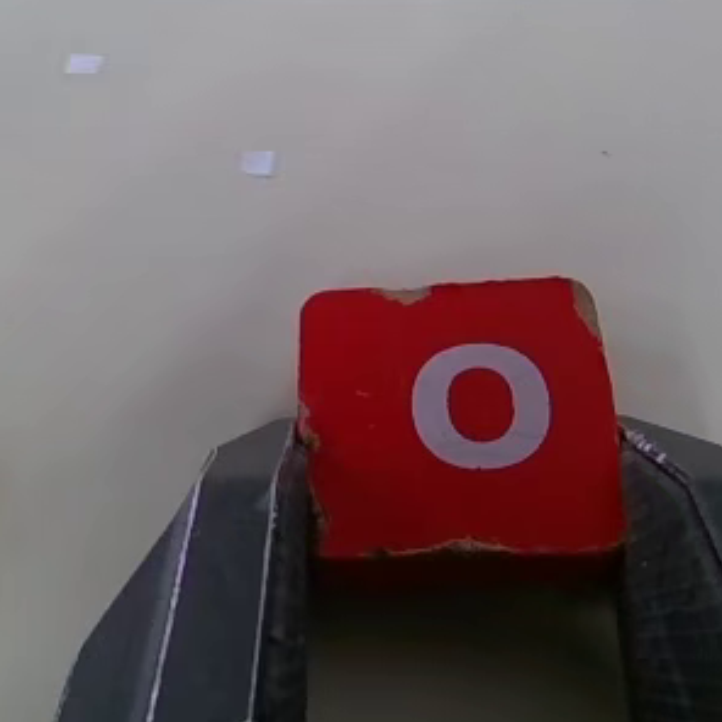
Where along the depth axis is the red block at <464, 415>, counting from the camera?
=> It's roughly 94 millimetres from the lens.
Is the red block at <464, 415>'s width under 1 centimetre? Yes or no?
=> No
